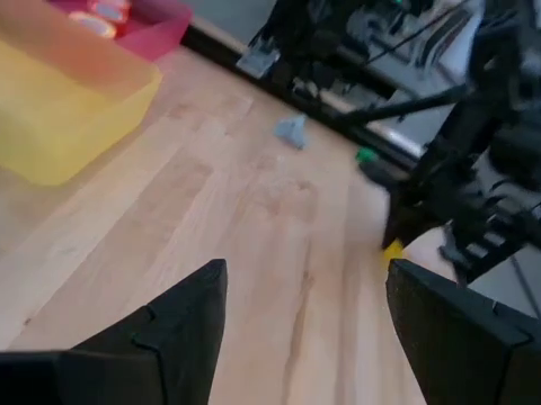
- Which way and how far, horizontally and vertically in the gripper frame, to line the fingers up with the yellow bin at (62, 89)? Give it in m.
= left 0.253 / up 0.040
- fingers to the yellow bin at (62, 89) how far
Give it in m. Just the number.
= 0.430
